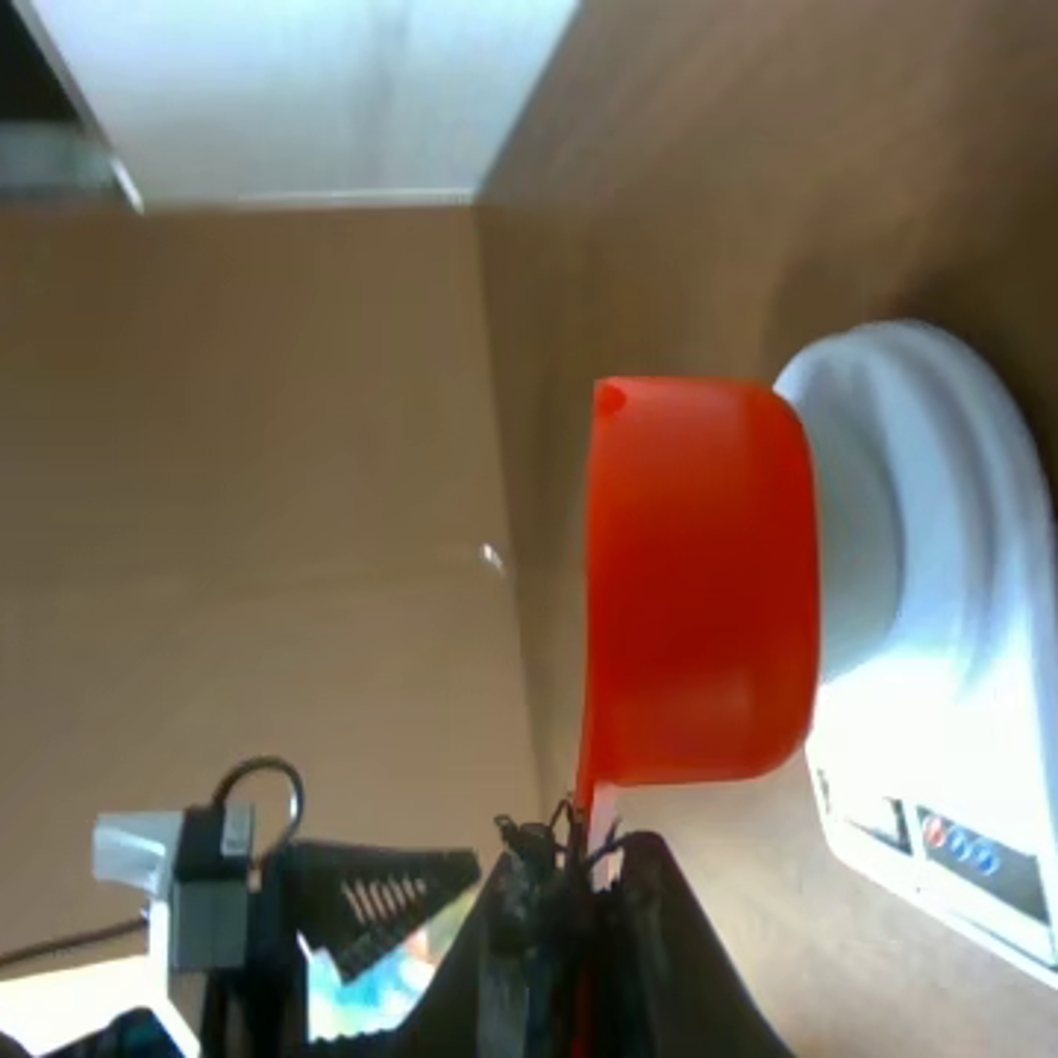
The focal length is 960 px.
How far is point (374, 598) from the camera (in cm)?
110.3
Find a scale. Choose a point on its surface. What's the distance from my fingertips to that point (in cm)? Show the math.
Where the fingertips would meet: at (603, 876), depth: about 9.5 cm
Scale: at (944, 759), depth: about 33.2 cm
Ahead = object depth - fingertip depth = 33.2 - 9.5 = 23.7 cm
Right of the fingertips: about 11.8 cm
Down from the fingertips: about 4.7 cm
Straight-line distance = sqrt(ahead^2 + right^2 + down^2) = sqrt(23.7^2 + 11.8^2 + 4.7^2) = 26.9 cm
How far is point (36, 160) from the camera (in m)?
1.641
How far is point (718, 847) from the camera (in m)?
0.606
